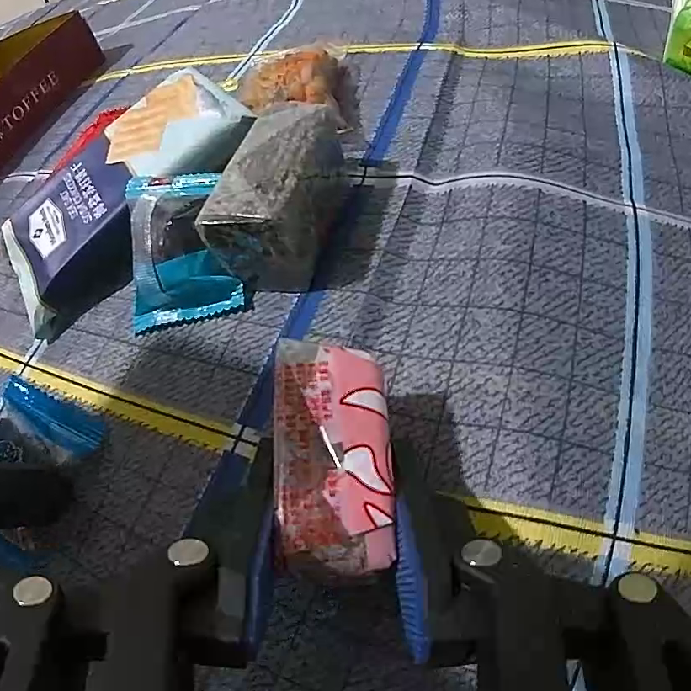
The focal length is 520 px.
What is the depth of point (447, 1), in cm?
27.2
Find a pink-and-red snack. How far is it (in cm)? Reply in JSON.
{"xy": [334, 470], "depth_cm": 9.6}
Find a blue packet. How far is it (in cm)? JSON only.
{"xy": [184, 284], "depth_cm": 16.3}
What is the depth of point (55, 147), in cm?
27.9
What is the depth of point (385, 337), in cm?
14.9
